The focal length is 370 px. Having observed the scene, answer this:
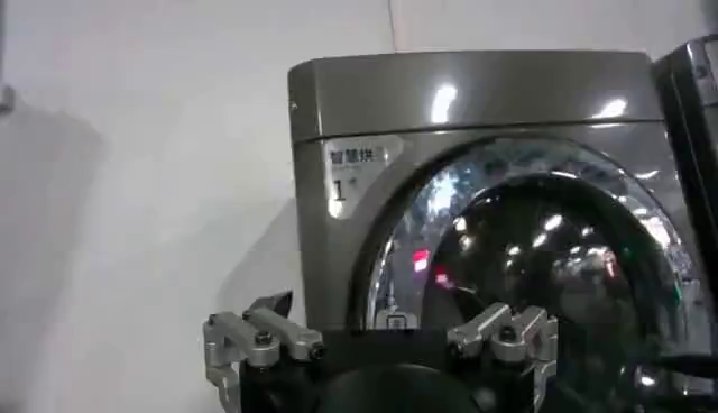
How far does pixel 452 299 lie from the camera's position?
0.585 meters

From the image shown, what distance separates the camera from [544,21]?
167.0 cm

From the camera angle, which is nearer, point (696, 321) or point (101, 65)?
point (696, 321)

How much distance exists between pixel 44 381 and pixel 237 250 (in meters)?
0.675

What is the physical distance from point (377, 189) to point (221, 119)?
0.999 metres

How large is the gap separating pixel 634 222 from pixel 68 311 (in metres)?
1.510

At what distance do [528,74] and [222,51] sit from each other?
1.178 metres

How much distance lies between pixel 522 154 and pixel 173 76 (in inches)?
50.45

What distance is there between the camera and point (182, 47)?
54.13 inches

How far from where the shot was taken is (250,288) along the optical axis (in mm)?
1264

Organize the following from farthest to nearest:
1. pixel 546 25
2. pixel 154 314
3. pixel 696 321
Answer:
pixel 546 25 → pixel 154 314 → pixel 696 321

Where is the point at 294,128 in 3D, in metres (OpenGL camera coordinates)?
(-0.107, 0.135, -0.604)

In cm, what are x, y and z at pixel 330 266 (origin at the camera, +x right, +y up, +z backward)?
(-4.3, -8.1, -54.4)

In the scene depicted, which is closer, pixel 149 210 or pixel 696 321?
pixel 696 321

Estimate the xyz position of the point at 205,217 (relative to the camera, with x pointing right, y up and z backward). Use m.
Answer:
(-0.535, -0.020, -1.283)

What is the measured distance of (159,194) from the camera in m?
1.272

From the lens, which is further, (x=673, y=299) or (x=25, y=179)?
(x=25, y=179)

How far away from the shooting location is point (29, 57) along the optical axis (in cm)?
128.6

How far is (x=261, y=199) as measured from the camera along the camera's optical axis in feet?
4.348

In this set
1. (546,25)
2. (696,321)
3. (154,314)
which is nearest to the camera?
(696,321)

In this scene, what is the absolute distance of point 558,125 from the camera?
62.6 centimetres

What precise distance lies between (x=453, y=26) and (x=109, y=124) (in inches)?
55.28

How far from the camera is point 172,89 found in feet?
4.404
